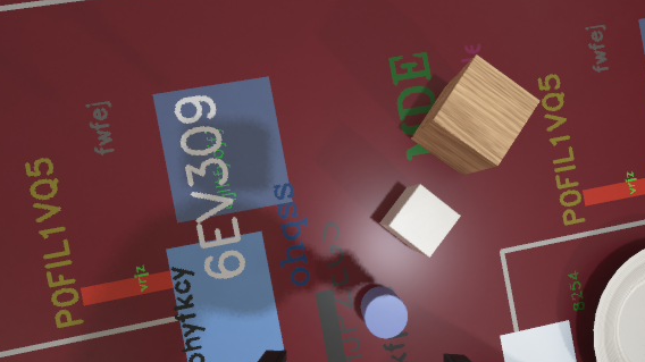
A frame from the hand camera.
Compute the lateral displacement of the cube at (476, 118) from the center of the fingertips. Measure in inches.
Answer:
2.8 in to the right.
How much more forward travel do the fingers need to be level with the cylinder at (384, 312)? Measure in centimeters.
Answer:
7.7 cm in the pointing direction.
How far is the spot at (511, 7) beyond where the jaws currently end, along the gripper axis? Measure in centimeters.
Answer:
Approximately 10.8 cm.
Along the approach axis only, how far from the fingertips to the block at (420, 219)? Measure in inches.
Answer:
2.7 in.
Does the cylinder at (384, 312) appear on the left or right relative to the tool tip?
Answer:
Hmm, right.
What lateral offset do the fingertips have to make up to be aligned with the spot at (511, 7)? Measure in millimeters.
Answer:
Just about 122 mm to the right.
